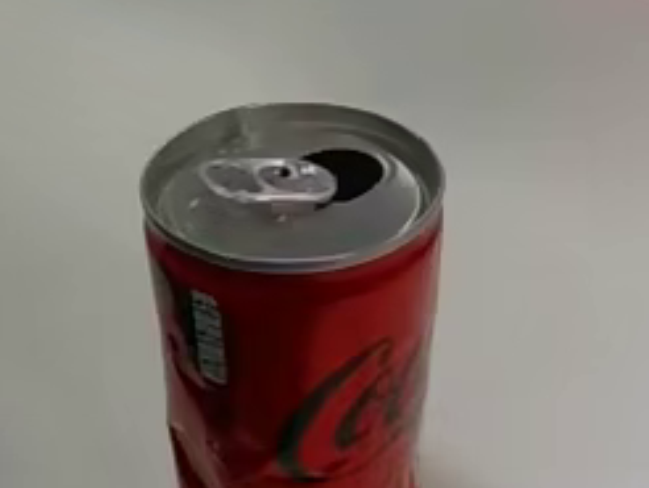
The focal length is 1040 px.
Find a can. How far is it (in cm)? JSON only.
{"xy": [296, 381], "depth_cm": 16.9}
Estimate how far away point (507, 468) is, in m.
0.255
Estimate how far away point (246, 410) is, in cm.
17.5
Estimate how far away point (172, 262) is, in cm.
17.0
